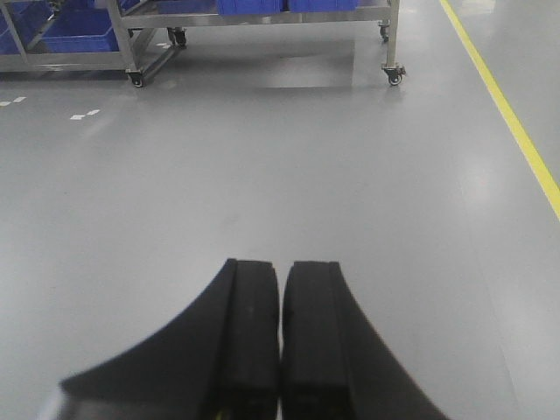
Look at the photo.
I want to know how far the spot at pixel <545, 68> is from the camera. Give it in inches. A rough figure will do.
Approx. 87 inches.
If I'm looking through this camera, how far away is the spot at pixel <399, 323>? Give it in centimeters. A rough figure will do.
Approx. 111 centimeters.
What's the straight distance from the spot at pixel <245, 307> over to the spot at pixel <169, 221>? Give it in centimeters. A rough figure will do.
Approx. 146 centimeters.
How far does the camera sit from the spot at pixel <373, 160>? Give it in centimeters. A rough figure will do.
Approx. 171 centimeters.
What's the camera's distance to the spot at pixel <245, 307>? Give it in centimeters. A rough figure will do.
Approx. 10 centimeters.
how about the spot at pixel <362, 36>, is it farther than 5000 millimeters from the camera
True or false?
False.
